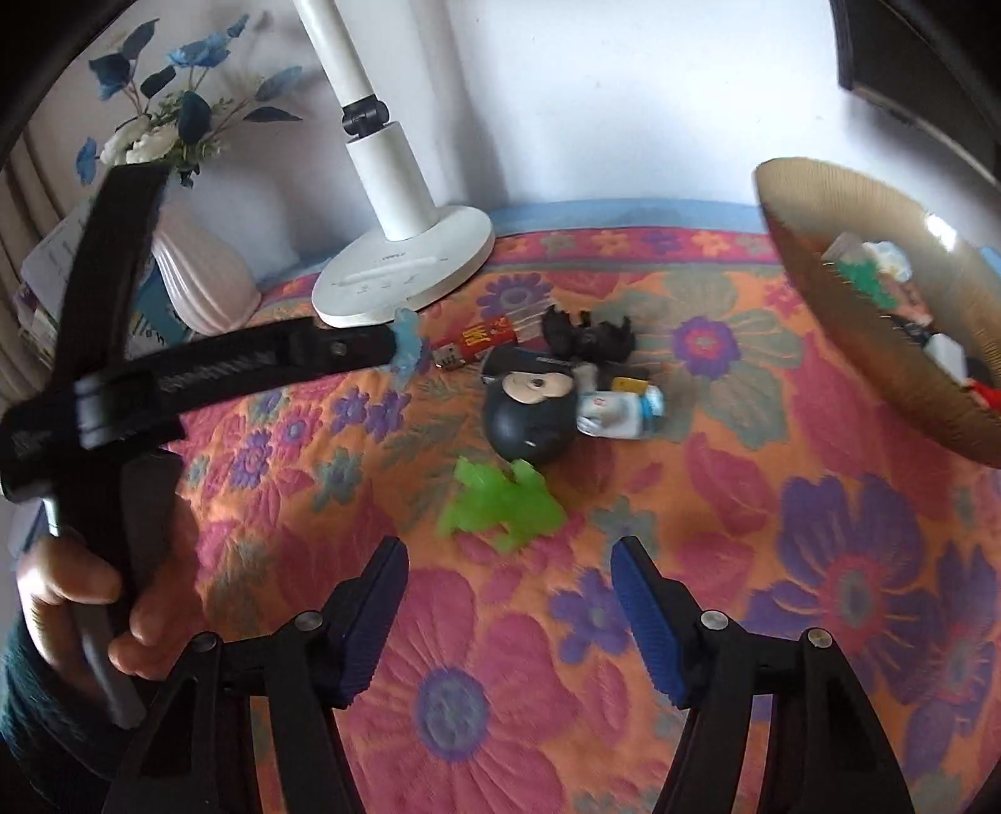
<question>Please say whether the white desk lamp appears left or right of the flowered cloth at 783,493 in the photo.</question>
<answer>left</answer>
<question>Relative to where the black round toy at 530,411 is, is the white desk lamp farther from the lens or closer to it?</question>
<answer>farther</answer>
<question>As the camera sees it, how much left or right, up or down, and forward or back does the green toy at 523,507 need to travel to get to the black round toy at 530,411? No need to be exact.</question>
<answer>right: 2mm; up: 34mm; back: 1mm</answer>
